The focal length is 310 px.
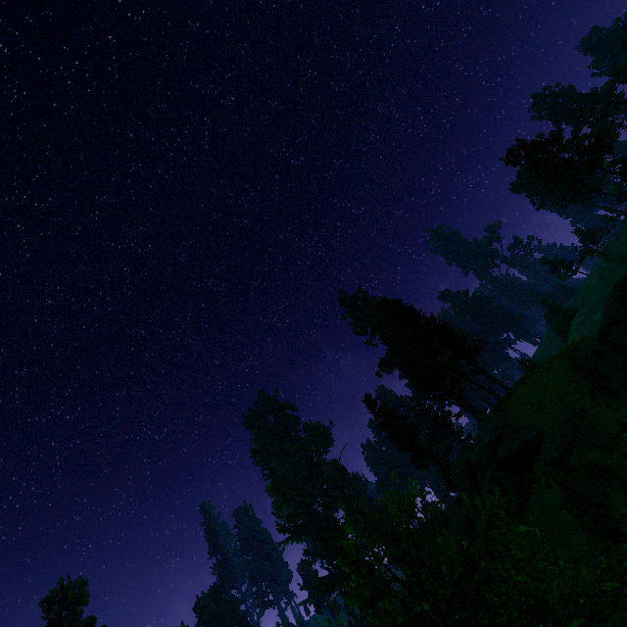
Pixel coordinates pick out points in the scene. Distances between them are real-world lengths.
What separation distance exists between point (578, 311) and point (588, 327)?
976cm

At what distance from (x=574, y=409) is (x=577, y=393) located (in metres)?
1.10

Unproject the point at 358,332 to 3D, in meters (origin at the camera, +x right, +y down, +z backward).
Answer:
(9.02, 3.86, -63.41)

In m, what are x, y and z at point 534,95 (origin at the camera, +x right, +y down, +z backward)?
(54.35, -53.63, -77.12)

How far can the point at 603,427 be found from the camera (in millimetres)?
18047

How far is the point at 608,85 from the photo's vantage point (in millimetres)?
66750

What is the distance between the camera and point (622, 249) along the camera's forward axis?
5681cm

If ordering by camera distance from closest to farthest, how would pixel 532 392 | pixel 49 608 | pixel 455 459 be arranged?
pixel 532 392
pixel 455 459
pixel 49 608

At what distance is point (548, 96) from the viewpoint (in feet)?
246

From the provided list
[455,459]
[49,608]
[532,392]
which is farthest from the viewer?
[49,608]

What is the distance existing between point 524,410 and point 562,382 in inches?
132

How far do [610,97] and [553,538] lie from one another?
87.1 m

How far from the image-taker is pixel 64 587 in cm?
6912

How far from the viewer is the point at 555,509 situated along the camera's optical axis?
1931 centimetres

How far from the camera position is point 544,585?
63.9ft

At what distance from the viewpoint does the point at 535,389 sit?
2336 cm

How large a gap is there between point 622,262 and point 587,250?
70.6 feet

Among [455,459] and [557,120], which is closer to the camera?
[455,459]

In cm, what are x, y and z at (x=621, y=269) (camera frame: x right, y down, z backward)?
(5252, -743, -5344)

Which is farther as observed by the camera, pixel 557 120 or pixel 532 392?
pixel 557 120

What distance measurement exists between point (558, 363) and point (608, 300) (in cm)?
550

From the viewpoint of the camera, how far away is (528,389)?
24078 millimetres
